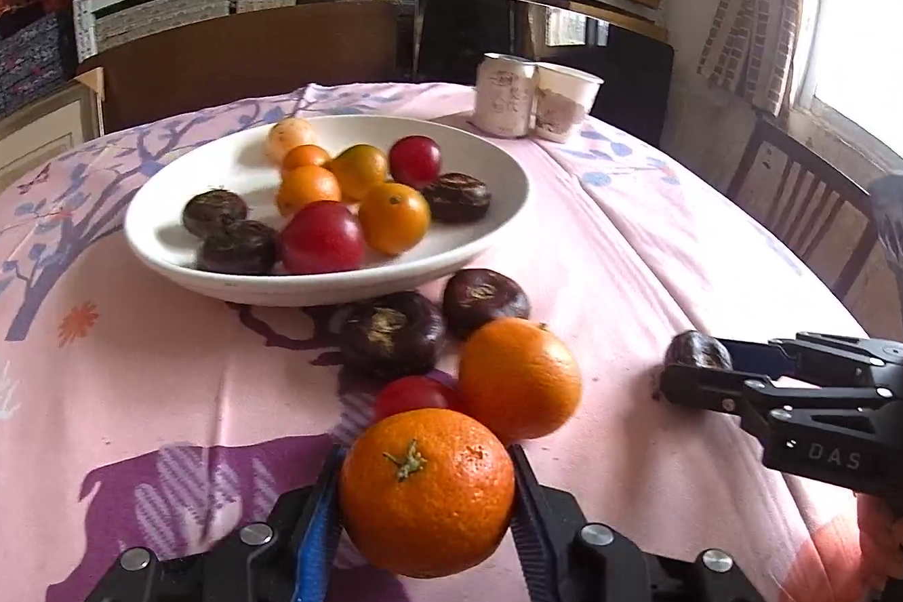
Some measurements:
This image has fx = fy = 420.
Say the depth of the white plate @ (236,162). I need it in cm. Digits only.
29.0
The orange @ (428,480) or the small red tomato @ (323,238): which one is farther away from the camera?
small red tomato
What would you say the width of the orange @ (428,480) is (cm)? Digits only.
4.2
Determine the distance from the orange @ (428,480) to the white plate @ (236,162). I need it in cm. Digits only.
31.2
